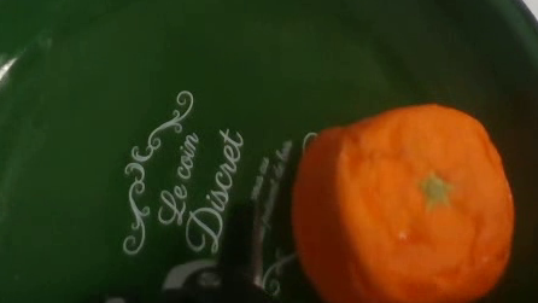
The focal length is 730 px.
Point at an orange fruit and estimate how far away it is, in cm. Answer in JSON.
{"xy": [403, 213], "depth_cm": 18.9}
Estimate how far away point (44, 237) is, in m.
0.22
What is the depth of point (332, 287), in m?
0.21
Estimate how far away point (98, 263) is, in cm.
22.3
